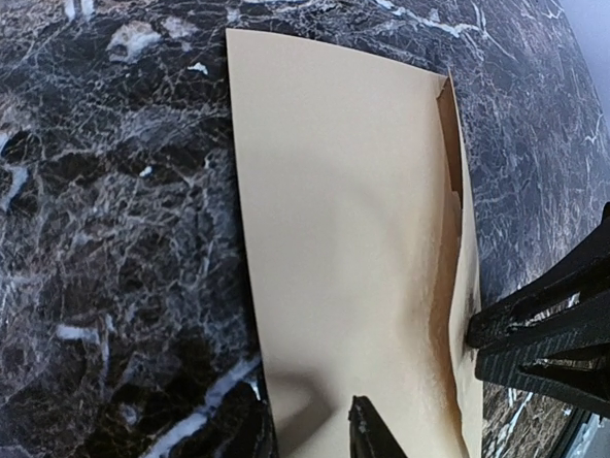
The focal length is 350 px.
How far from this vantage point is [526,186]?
19.1 cm

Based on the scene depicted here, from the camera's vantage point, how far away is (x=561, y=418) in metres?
0.219

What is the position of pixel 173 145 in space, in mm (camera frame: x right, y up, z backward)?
(-36, 22, -90)

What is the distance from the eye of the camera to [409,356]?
0.401 feet

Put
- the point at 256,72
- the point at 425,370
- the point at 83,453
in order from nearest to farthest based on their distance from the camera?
the point at 83,453 < the point at 256,72 < the point at 425,370

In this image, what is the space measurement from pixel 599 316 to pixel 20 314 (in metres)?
0.164

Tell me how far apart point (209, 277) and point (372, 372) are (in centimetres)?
6.4

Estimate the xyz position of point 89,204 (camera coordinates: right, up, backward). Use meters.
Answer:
(-0.054, 0.006, -0.078)

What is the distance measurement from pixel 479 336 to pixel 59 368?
0.425ft

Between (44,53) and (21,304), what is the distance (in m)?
0.068

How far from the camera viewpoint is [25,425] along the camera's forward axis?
6.2 centimetres

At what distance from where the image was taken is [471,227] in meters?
0.149

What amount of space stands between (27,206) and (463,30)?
22.6cm

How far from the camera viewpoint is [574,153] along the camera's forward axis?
0.262 m

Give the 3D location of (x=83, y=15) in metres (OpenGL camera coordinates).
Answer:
(-0.065, 0.063, -0.077)

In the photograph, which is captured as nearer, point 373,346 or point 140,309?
point 140,309

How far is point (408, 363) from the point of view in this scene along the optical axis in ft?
0.400

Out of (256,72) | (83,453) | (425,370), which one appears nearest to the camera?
(83,453)

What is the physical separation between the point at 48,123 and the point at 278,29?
81mm

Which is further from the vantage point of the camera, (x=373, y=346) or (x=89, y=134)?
(x=373, y=346)

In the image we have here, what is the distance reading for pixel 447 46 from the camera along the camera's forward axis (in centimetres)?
16.3

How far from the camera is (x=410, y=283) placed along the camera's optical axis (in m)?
0.125
